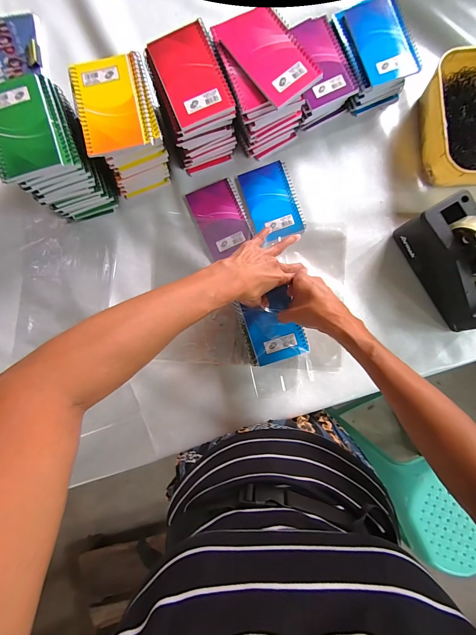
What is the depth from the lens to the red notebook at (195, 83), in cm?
39.6
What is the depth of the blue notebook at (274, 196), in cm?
50.2
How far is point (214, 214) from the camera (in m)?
0.50
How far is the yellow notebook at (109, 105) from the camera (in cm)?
39.9
